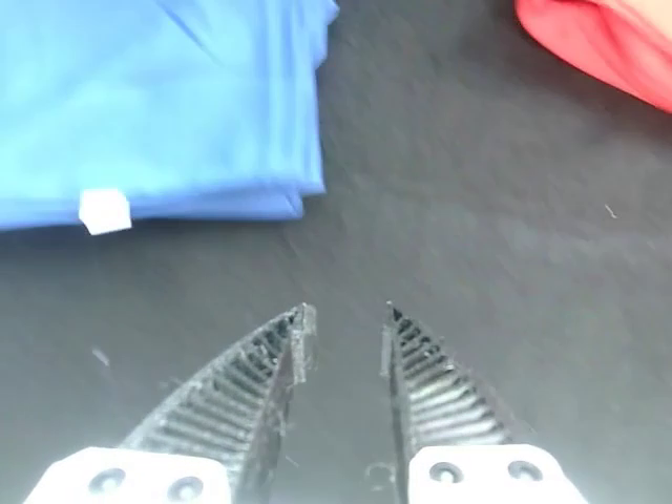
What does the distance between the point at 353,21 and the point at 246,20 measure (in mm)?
48

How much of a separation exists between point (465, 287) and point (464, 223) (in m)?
0.029

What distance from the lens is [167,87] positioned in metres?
0.205

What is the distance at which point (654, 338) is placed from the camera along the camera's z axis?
0.689 feet

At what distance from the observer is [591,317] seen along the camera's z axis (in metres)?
0.212

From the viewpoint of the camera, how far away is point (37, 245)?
226 mm

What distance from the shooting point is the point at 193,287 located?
0.222 meters

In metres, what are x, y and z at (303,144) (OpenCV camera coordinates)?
(-0.011, -0.043, 0.201)

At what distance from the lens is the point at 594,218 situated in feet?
0.693

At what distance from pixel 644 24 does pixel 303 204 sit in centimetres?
14.9

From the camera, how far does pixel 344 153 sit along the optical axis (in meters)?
0.217

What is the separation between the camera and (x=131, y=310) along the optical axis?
224 mm

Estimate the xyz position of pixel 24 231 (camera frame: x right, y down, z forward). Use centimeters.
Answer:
(-14.5, -0.7, 22.7)

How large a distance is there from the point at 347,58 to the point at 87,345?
18.0 cm

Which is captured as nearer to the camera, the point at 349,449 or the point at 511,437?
the point at 511,437

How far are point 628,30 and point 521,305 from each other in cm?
11.7

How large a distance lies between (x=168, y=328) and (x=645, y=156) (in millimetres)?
227

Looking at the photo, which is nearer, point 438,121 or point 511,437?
point 511,437

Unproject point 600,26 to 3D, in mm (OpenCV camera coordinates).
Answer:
(108, -88, 191)

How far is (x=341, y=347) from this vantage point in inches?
8.59

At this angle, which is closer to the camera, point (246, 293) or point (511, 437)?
point (511, 437)
